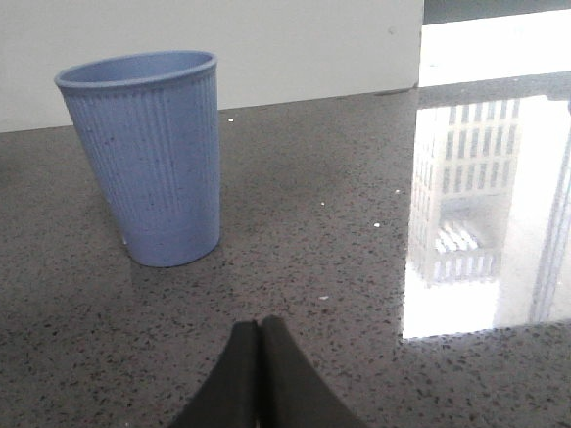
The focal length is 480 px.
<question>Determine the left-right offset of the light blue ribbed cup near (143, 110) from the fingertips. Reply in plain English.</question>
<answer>Maybe 5.3 cm left.</answer>
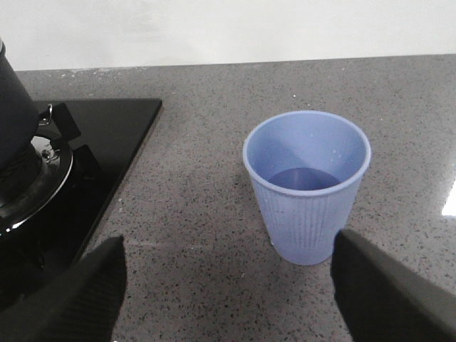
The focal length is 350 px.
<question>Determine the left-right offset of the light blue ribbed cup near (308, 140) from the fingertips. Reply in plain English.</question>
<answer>Maybe 6.1 cm right.</answer>
